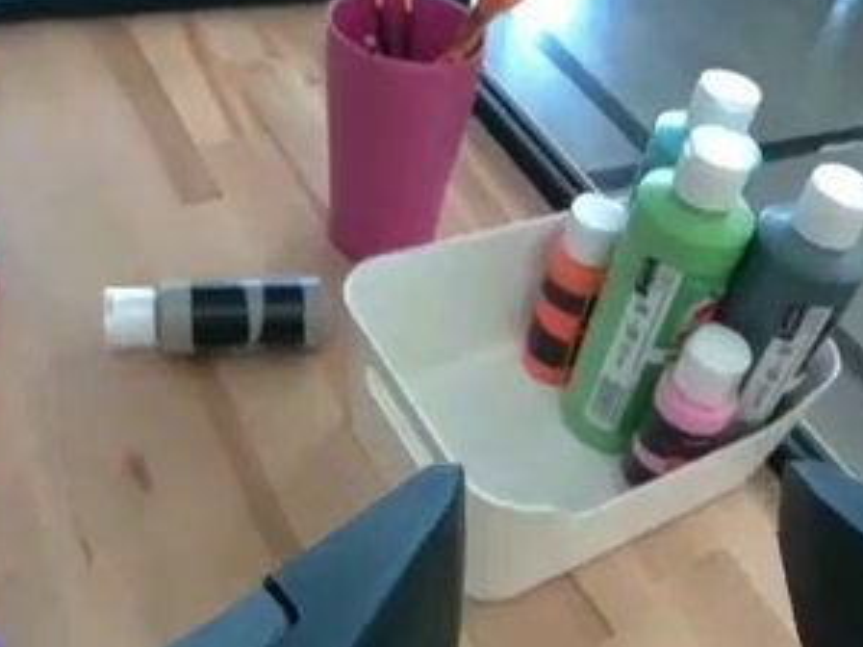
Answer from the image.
Which border of the image, left or right, is farther from the grey bottle @ [800, 275]?
left
Does dragging the green bottle @ [685, 241] leftward take it away from the middle of the image?
no
